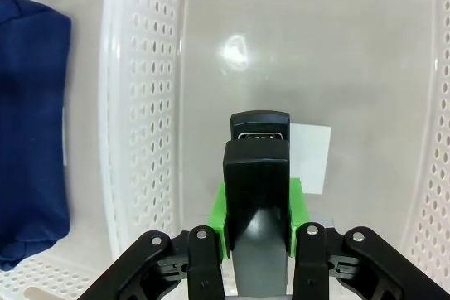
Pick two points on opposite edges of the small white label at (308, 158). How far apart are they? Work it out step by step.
True size ≈ 5.0 cm
Edge pixels: (305, 193), (311, 125)
Apparent size = sqrt((311 - 305)^2 + (193 - 125)^2) = 68 px
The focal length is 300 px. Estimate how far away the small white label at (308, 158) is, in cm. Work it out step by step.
Distance = focal length * true size / apparent size = 300 * 5.0 / 68 = 22.1 cm
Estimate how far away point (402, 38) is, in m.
0.192
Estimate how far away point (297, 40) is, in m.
0.196
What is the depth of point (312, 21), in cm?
19.4
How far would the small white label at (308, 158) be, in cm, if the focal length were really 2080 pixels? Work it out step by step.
Distance = focal length * true size / apparent size = 2080 * 5.0 / 68 = 152.9 cm
